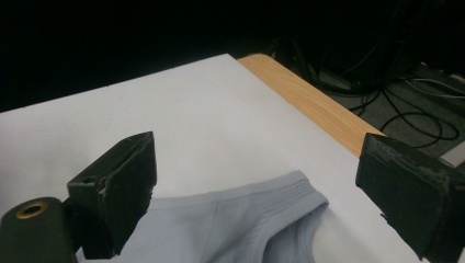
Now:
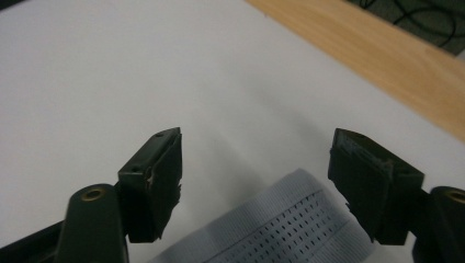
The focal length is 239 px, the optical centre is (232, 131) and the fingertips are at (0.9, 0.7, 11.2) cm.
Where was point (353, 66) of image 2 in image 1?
[335, 137]
